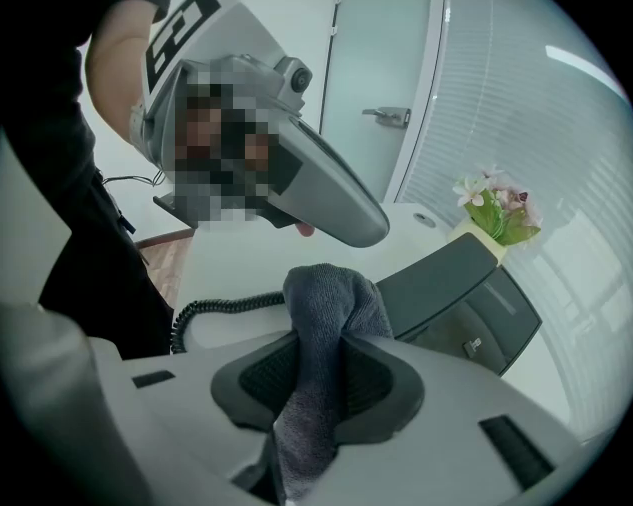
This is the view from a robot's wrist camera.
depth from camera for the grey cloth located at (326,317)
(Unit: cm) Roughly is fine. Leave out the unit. 9
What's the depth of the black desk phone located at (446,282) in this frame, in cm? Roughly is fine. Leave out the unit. 10
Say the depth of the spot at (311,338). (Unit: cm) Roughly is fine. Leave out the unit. 9
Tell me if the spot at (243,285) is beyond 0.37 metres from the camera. no
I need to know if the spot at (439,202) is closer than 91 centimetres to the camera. yes
